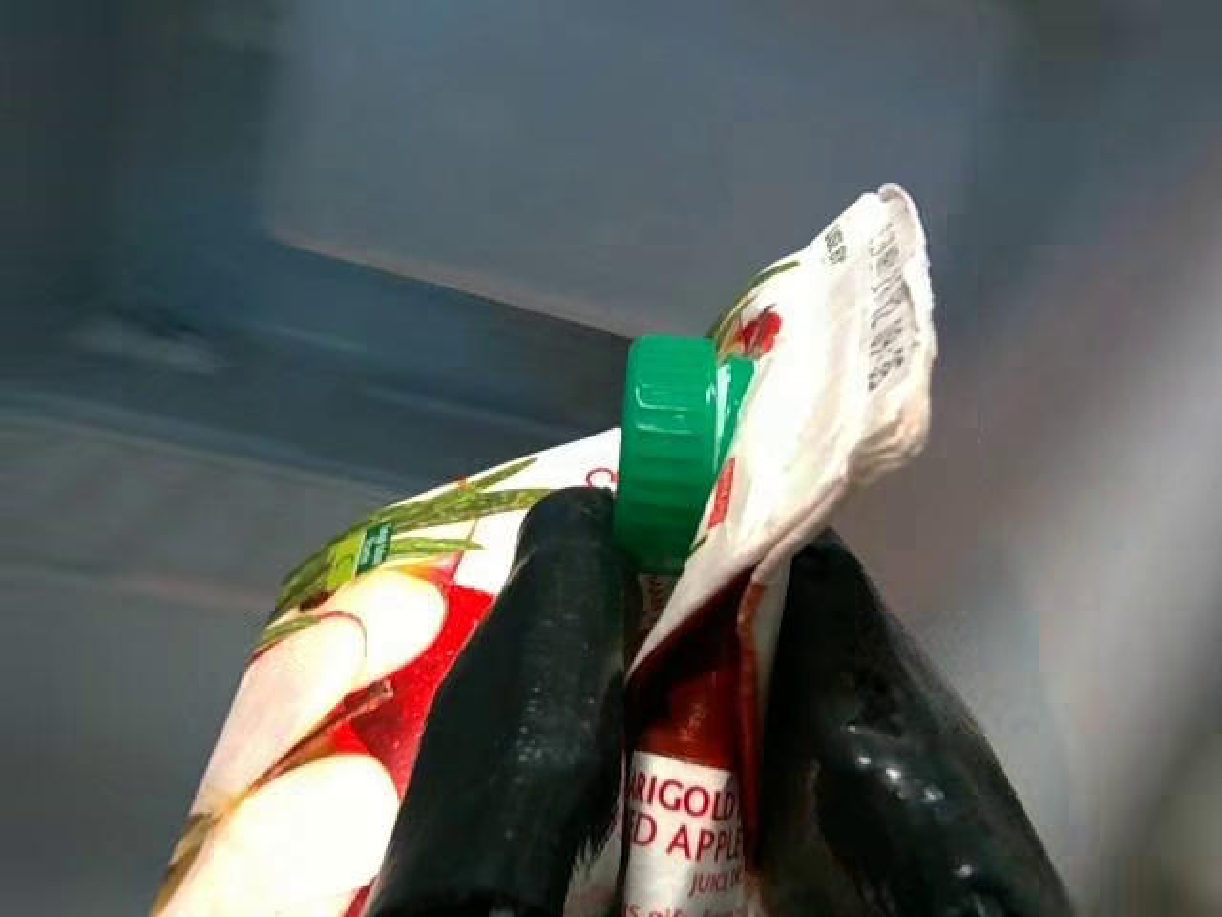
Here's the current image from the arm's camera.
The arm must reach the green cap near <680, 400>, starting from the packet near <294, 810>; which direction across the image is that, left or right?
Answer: right
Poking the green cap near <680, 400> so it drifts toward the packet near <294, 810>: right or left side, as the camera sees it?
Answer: right
